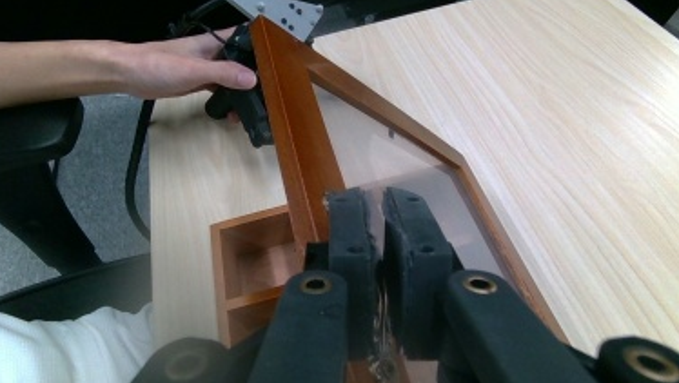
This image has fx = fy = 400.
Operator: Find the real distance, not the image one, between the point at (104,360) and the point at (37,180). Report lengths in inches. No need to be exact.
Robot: 8 inches
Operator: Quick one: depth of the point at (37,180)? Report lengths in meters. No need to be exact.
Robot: 0.40 meters
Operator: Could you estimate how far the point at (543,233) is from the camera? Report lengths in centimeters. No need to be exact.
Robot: 33 centimeters
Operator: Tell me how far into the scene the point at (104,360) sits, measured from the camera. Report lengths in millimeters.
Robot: 361 millimeters
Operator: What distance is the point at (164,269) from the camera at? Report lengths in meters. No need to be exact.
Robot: 0.34 meters
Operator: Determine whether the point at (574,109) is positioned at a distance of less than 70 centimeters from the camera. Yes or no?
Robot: yes
